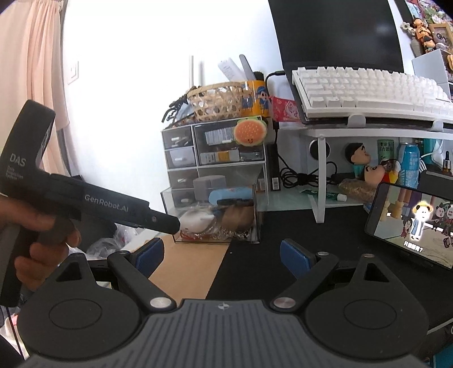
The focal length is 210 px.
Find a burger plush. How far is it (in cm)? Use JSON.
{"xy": [249, 132], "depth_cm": 37.1}
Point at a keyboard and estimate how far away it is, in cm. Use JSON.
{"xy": [329, 92], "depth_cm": 25.8}
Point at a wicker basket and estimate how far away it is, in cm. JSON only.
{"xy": [219, 101], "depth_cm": 37.5}
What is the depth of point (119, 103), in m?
0.616
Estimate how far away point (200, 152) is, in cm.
44.2
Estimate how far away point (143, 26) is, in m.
0.506
